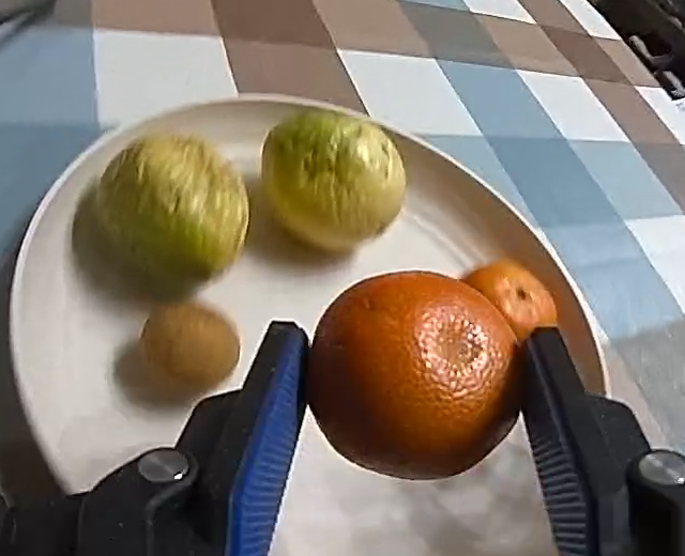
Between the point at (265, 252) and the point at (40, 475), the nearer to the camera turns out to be the point at (40, 475).
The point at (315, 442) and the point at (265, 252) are 0.072 meters apart.
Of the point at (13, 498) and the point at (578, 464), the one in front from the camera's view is the point at (578, 464).
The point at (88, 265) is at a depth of 0.200 meters.
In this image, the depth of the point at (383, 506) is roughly 0.194 meters.
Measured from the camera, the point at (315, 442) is 0.200 meters away.
